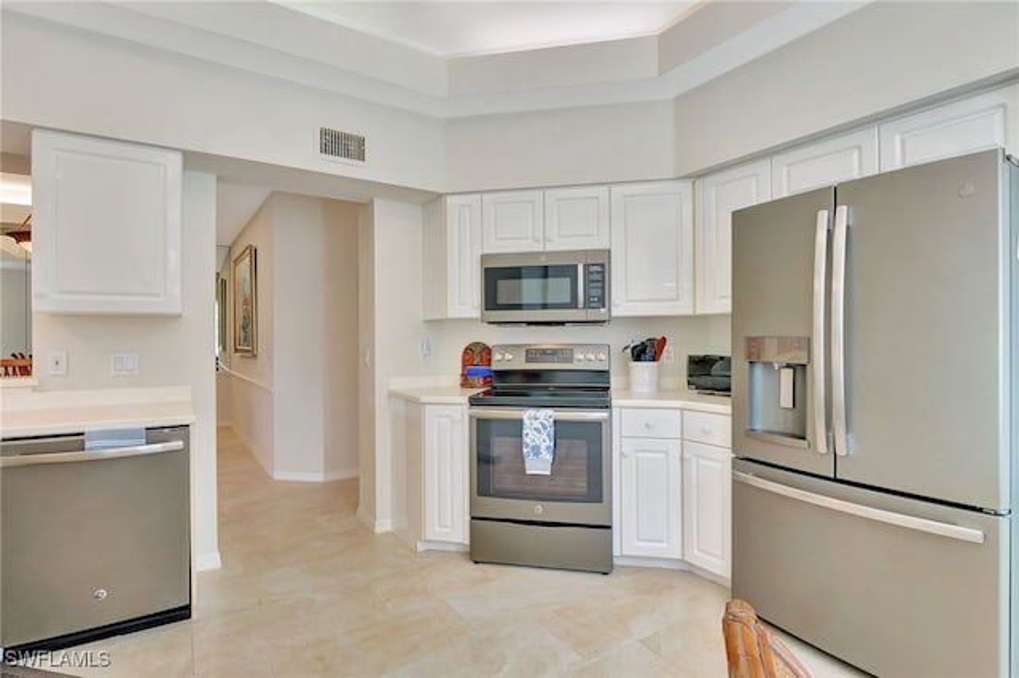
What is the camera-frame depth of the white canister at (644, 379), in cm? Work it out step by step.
Edges: (644, 361), (644, 393)
Real size across the line of sight ≈ 19.3 cm
Apparent size = 393 - 361 = 32 px
Focal length ≈ 530 px
Depth = focal length * real size / apparent size = 530 * 19.3 / 32 = 319.7 cm
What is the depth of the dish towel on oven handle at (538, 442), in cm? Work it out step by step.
Edges: (538, 408), (538, 475)
Real size across the line of sight ≈ 35.3 cm
Apparent size = 475 - 408 = 67 px
Depth = focal length * real size / apparent size = 530 * 35.3 / 67 = 279.2 cm
